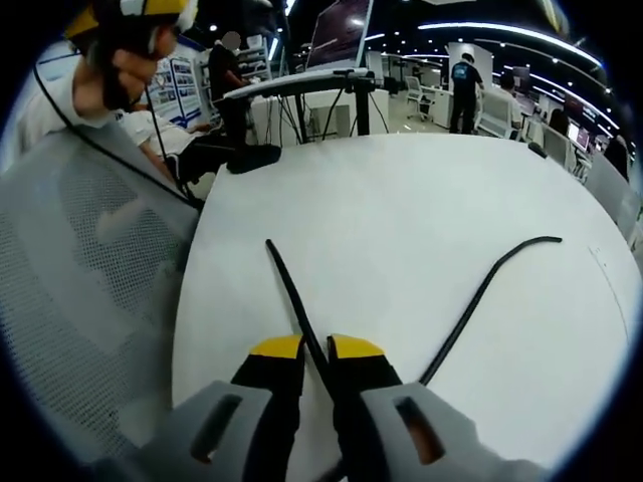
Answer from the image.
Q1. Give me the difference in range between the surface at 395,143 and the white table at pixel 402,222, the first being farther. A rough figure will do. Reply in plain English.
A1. The distance from the camera to the surface at 395,143 exceeds that to the white table at pixel 402,222 by 168 mm.

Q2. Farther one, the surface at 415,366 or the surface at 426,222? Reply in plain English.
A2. When the surface at 415,366 and the surface at 426,222 are compared by camera distance, the farther is the surface at 426,222.

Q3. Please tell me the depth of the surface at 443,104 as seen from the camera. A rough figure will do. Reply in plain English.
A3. The surface at 443,104 has a depth from the camera of 2648 mm.

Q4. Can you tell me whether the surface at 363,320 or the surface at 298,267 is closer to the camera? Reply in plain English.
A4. For the surface at 363,320 versus the surface at 298,267, closer to the camera is the surface at 363,320.

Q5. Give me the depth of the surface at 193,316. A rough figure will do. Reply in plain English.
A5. From the lens, the surface at 193,316 is about 148 mm away.

